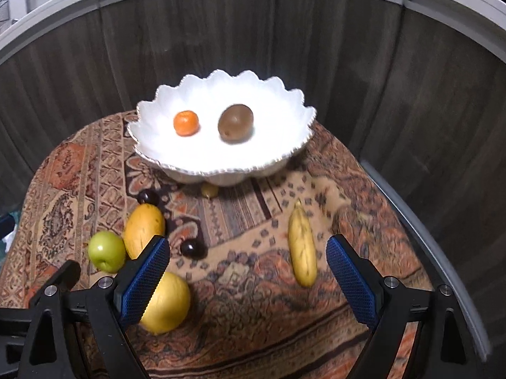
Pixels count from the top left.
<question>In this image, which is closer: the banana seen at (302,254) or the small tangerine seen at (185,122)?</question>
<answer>The banana.</answer>
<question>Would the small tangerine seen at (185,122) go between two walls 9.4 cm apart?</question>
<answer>Yep.</answer>
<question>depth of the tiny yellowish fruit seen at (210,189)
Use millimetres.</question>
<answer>About 276 mm.</answer>
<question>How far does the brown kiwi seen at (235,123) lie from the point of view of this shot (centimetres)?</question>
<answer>About 32.1 cm.</answer>
